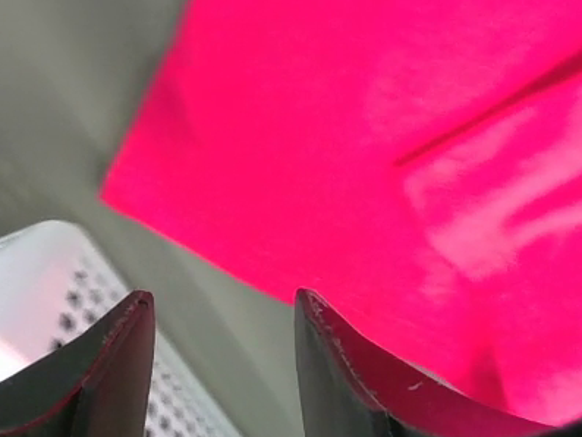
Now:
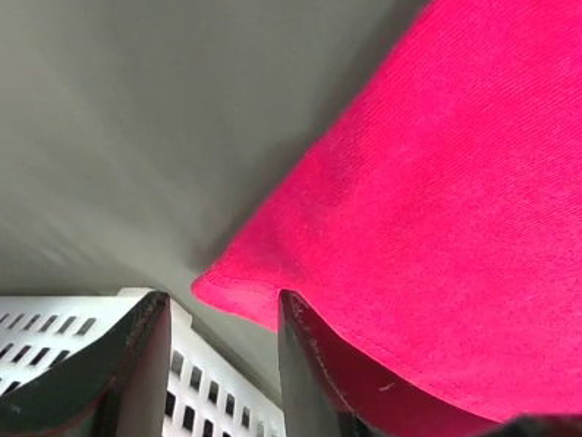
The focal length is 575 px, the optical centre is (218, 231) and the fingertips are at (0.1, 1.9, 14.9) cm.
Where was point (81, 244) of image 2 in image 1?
[17, 185]
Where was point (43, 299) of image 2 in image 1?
out of view
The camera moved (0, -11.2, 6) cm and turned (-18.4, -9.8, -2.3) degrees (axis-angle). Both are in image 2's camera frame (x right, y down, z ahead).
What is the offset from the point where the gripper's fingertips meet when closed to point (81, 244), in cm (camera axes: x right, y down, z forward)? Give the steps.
Match in image 1: (17, 185)
Lens distortion: small
With the camera's turn undone = (17, 185) rotated by (18.4, 9.8, 2.3) degrees = (117, -13)
Disparity in y = -13 - 244 = -257 px
Pixels from centre = -13 - 231 = -244 px
Depth = (focal length * move down - pixels from centre * move ahead) / disparity = (575 * (-11.2) - (-244) * 6) / (-257) = (-6440 - (-1464)) / (-257) = -4976 / (-257) = 19.4 cm
Right of the camera = (x - centre x) * depth / focal length = (81 - 218) * 19.4 / 575 = -4.6 cm
Down from the camera = (y - centre y) * depth / focal length = (244 - 231) * 19.4 / 575 = 0.4 cm
Offset = (right, down, depth) - fingertips = (-4.6, 0.4, 19.4) - (0.1, 1.9, 14.9) = (-4.7, -1.5, 4.5) cm
If I closed now, would that point be between the fingertips? no
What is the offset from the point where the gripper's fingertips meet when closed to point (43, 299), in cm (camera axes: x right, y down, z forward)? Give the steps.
Match in image 1: out of view, so can't triangulate
Depth by eye: about 22.0 cm
Right of the camera = (x - centre x) * depth / focal length = (43 - 218) * 22.0 / 575 = -6.7 cm
Down from the camera = (y - centre y) * depth / focal length = (299 - 231) * 22.0 / 575 = 2.6 cm
Offset = (right, down, depth) - fingertips = (-6.7, 2.6, 22.0) - (0.1, 1.9, 14.9) = (-6.8, 0.7, 7.1) cm
If I closed now, would that point be between the fingertips? no
